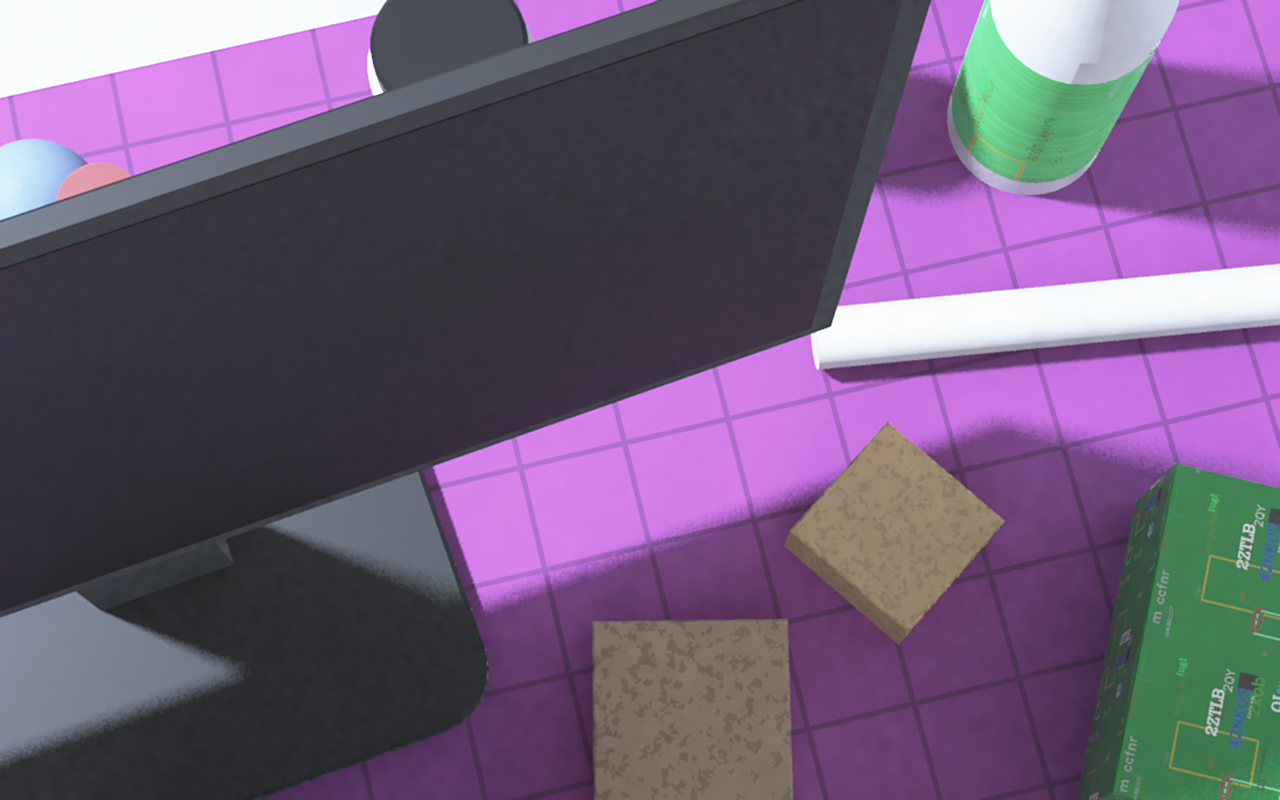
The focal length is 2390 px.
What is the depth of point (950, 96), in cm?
101.0
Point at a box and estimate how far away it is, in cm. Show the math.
Pixel: (893, 532)
Opposite edges: (839, 593), (945, 471)
Size in the image = √((945 - 839)² + (593 - 471)²) = 162 px
True size ≈ 6.4 cm
Distance from the camera = focal length · true size / size in the image = 2390 · 6.4 / 162 = 94.4 cm
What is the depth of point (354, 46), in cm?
101.3
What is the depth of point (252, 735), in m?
0.931
